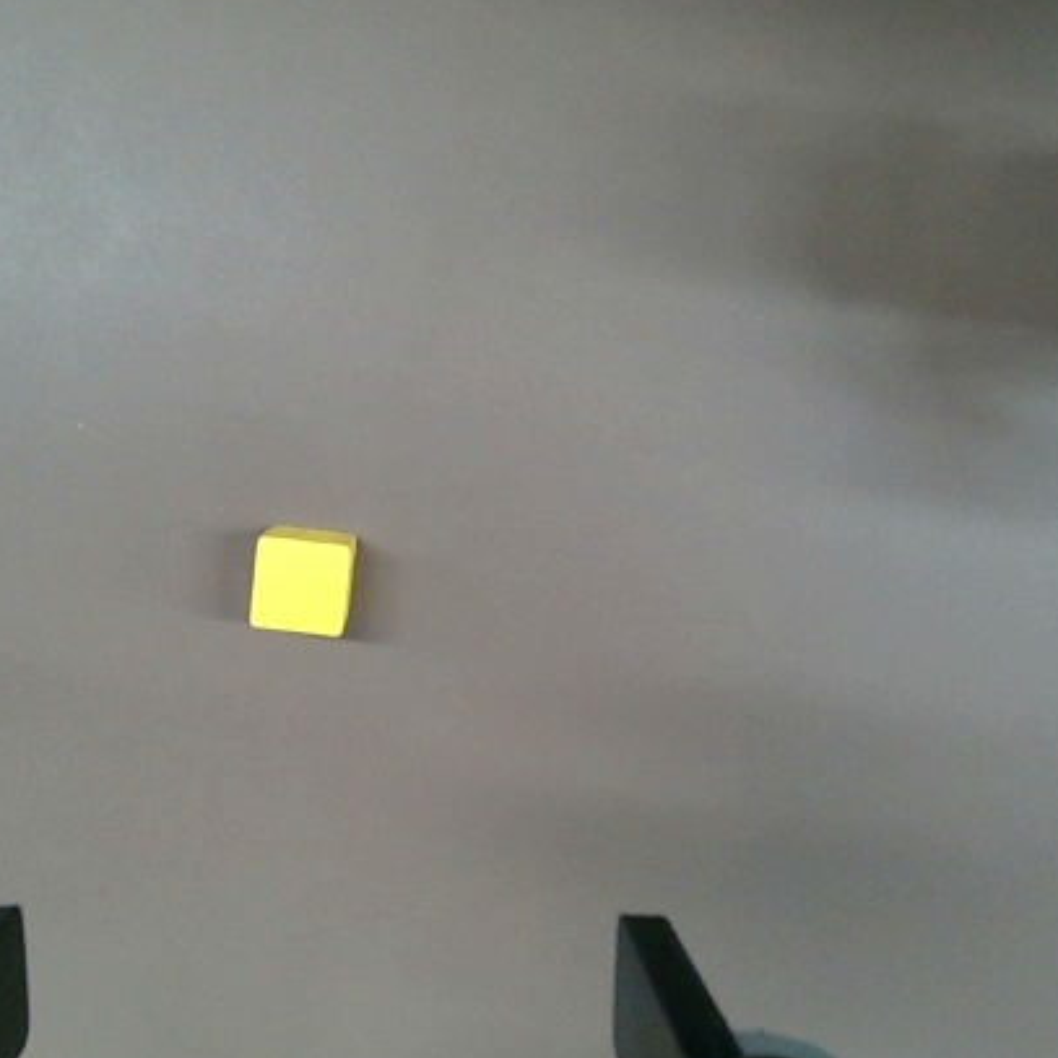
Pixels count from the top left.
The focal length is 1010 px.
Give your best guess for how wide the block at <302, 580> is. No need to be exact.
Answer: 0.05 m
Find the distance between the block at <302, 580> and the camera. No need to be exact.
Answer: 0.53 m
